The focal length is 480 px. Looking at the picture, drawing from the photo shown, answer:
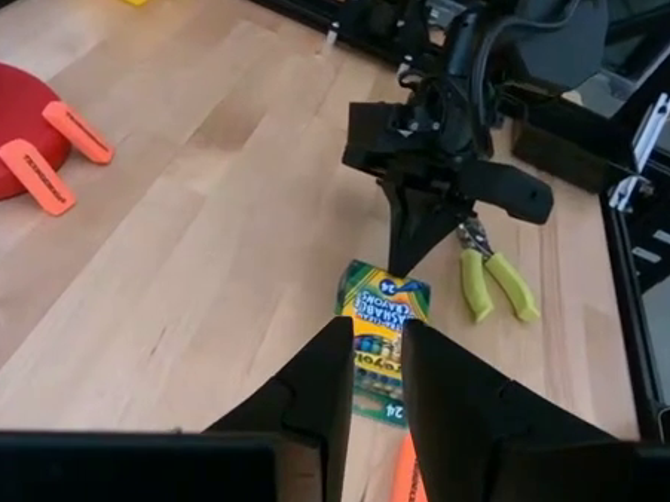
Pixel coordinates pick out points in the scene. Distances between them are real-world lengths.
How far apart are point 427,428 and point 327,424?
3.0 centimetres

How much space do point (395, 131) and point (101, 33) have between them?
1.248 feet

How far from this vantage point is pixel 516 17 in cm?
28.5

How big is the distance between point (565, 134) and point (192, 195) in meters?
0.48

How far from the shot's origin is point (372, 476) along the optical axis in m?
0.32

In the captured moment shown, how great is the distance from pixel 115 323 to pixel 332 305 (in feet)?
0.53

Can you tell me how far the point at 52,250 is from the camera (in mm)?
346

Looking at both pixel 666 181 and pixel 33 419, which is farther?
pixel 666 181

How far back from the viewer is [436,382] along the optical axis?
0.08 meters

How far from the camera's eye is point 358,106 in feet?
1.16

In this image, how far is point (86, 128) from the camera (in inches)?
15.53

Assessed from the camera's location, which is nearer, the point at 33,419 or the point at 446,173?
the point at 33,419

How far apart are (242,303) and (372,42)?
1.474 feet

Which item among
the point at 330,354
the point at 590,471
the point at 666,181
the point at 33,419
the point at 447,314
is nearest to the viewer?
the point at 590,471

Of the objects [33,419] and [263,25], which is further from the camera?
[263,25]

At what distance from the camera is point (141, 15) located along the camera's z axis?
559mm

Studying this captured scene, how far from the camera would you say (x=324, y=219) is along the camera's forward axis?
45.0 centimetres

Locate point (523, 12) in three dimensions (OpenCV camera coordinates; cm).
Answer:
(11.1, -14.1, 28.4)

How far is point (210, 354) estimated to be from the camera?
0.34m

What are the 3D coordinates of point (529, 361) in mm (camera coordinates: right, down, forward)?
(171, 97, 422)

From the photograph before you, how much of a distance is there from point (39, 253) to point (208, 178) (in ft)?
0.50

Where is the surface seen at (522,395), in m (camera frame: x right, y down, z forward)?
(0.027, 0.021, 0.069)

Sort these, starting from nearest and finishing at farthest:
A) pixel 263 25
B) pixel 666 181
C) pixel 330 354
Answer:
pixel 330 354
pixel 263 25
pixel 666 181
